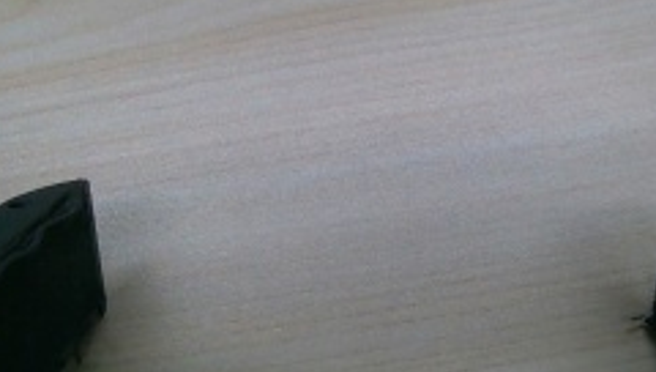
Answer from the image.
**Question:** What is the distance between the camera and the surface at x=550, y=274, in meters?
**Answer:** ~0.115 meters

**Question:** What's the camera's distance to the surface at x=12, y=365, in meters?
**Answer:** ~0.070 meters

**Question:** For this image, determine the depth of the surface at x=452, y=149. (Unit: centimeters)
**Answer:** ~12.7 centimeters

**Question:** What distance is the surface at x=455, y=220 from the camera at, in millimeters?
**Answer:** ~120 millimeters

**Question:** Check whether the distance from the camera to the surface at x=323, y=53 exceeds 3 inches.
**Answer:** yes

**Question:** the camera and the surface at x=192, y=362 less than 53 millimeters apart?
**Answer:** no

